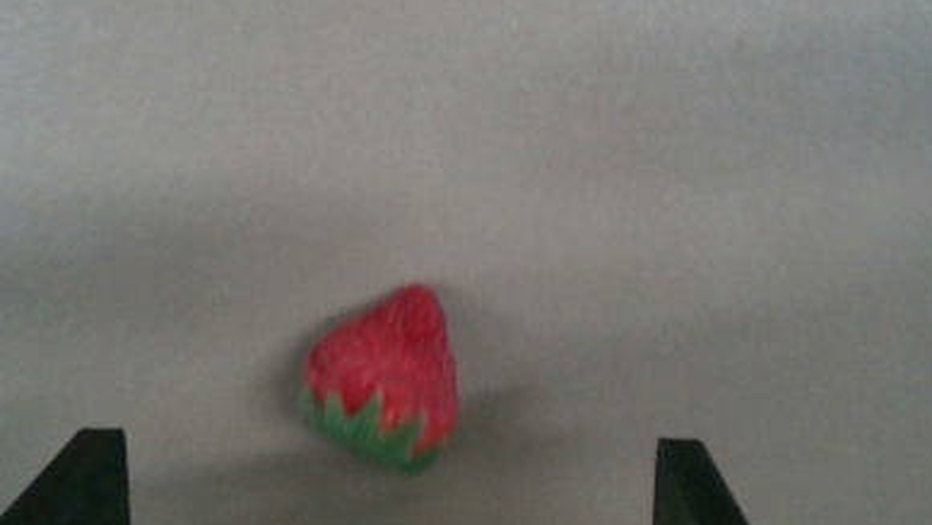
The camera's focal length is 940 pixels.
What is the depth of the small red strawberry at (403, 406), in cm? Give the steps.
Actual size: about 3.1 cm
Endpoints: (350, 320), (434, 456)
Size in the image = sqrt((434 - 350)^2 + (456 - 320)^2) = 160 px
Distance from the camera = focal length * actual size / size in the image = 940 * 3.1 / 160 = 18.2 cm
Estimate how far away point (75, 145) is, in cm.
19.3
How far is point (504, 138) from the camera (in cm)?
19.8
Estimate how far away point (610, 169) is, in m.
0.199
